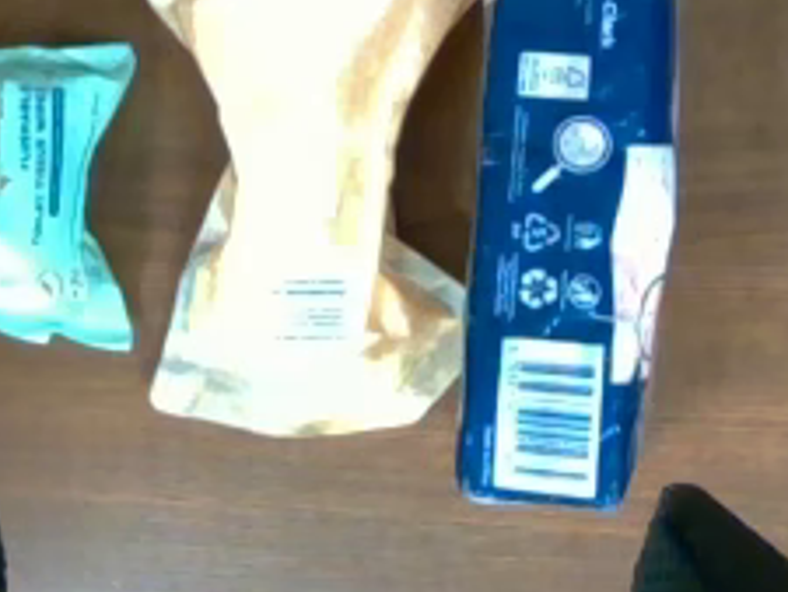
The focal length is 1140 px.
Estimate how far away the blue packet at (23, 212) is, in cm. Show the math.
Actual span ≈ 11.5 cm
Endpoints: (22, 337), (26, 46)
Apparent span = √((26 - 22)² + (337 - 46)²) = 291 px
Depth = focal length · actual span / apparent span = 1140 · 11.5 / 291 = 45.1 cm
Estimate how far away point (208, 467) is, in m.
0.445
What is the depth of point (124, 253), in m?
0.465
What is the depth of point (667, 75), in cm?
36.1
